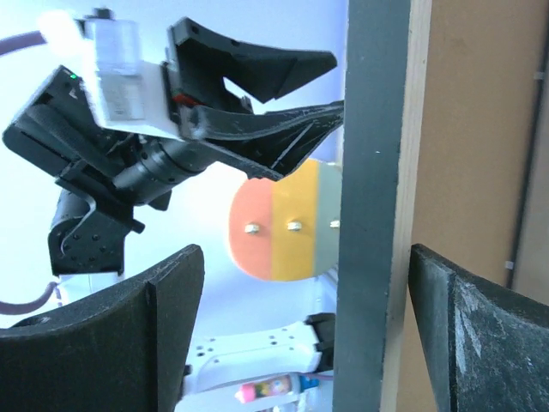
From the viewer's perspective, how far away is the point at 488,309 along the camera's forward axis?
7.8 centimetres

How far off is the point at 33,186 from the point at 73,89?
0.479m

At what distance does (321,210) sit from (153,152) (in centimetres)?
40.5

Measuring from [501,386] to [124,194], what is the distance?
0.309 metres

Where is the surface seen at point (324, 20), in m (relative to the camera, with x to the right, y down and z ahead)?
(0.099, -0.361, 0.720)

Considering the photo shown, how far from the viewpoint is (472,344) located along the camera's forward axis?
0.085m

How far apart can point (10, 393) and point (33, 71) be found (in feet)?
2.317

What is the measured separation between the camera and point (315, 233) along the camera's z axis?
0.663 metres

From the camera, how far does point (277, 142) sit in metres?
0.282

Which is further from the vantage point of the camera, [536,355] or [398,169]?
[398,169]

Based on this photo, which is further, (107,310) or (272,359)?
(272,359)

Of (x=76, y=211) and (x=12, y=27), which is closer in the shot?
(x=76, y=211)

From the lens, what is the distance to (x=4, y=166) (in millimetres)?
654

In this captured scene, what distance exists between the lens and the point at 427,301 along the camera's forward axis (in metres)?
0.119

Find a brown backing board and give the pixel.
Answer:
(470, 129)

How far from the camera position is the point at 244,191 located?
0.623m

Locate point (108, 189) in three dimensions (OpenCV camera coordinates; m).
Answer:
(-0.137, -0.014, 0.322)

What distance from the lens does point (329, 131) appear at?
286mm
